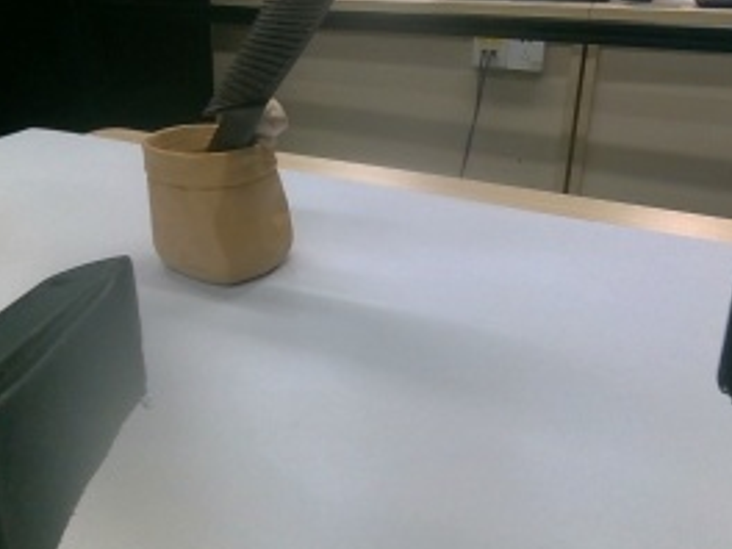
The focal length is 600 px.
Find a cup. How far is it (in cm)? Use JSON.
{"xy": [220, 212], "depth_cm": 32.8}
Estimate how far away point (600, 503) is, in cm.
20.7
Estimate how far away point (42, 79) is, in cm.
152.4
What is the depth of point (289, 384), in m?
0.267
